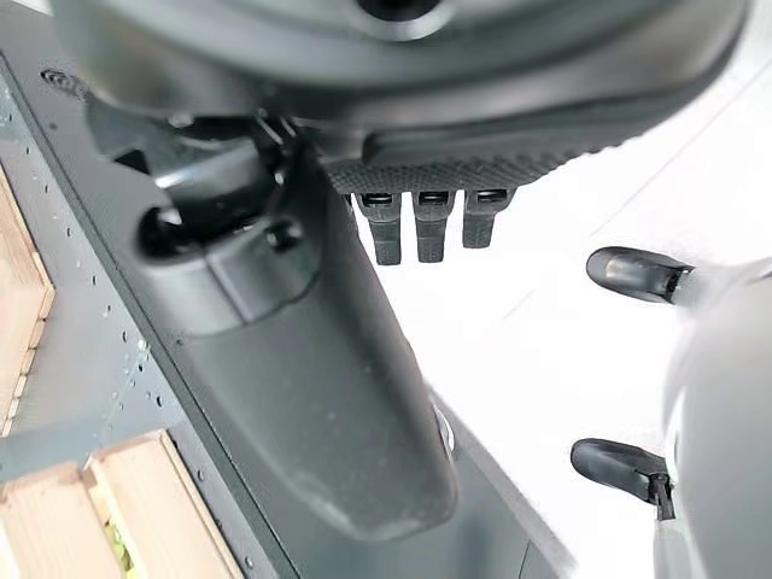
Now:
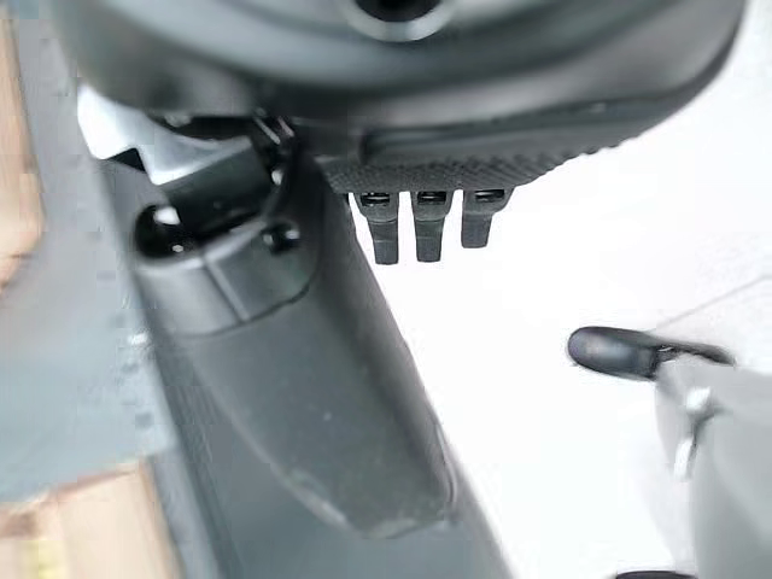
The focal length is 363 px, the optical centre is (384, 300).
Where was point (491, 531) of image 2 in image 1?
[500, 467]
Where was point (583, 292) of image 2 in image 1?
[519, 233]
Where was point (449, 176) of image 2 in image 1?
on the gripper
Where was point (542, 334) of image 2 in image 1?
[496, 279]
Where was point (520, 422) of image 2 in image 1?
[498, 362]
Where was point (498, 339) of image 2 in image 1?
[462, 294]
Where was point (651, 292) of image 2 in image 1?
[575, 216]
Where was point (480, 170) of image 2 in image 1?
on the gripper
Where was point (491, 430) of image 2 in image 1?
[476, 375]
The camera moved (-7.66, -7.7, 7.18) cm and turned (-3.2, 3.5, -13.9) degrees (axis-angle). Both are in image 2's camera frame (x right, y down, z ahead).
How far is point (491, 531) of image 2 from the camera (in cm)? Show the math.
In image 1: (500, 467)
Lens distortion: small
Without the rotation = (500, 467) rotated by (3.2, -3.5, 13.9) degrees = (435, 460)
Parallax in y = 460 − 531 = -71 px
Pixels from centre = 460 − 300 = 160 px
Depth = (focal length × move down − pixels from centre × move ahead) / parallax = (363 × (-7.7) − 160 × 7.18) / (-71) = (-2795.1 − 1148.8) / (-71) = -3943.9 / (-71) = 55.5 cm
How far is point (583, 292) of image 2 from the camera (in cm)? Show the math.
In image 1: (519, 233)
Lens distortion: small
Without the rotation = (519, 233) rotated by (3.2, -3.5, 13.9) degrees = (510, 245)
Parallax in x = 510 − 583 = -73 px
Pixels from centre = 510 − 384 = 126 px
Depth = (focal length × move right − pixels from centre × move ahead) / parallax = (363 × (-7.66) − 126 × 7.18) / (-73) = (-2780.58 − 904.68) / (-73) = -3685.26 / (-73) = 50.5 cm
